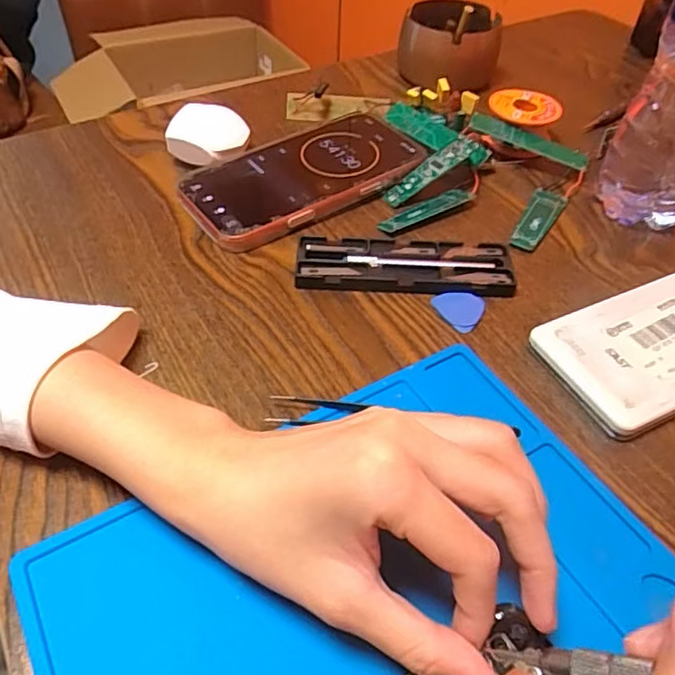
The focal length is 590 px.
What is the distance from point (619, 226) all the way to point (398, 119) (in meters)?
0.179

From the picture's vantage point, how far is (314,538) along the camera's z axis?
19.0 centimetres

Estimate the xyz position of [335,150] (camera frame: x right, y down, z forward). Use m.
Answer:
(-0.001, -0.132, 0.418)

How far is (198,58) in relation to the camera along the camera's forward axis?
3.450 feet

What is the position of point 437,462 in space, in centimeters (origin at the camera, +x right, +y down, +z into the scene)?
(3.2, 4.0, 19.0)

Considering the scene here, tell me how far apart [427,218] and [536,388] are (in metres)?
0.142

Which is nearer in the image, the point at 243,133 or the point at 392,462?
the point at 392,462

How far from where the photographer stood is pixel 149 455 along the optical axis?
8.62 inches

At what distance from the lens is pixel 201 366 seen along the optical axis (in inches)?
11.89

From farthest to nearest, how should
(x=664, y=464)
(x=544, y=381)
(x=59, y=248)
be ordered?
(x=59, y=248), (x=544, y=381), (x=664, y=464)

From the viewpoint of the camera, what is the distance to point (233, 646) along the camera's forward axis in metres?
0.214

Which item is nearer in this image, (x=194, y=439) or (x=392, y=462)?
(x=392, y=462)

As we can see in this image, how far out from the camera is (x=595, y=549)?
24.4 centimetres

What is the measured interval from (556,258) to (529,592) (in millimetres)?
234

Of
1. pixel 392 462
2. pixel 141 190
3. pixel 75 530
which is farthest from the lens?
pixel 141 190

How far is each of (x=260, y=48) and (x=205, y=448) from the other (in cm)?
103.3

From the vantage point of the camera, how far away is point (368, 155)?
41.5 cm

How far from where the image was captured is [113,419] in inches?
8.85

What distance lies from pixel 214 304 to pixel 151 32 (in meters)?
0.925

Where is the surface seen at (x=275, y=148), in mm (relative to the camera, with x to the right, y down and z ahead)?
(-44, -134, 419)

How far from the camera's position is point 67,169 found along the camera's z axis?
1.370 feet

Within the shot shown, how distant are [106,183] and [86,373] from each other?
21.0 cm

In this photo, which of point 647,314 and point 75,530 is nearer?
point 75,530
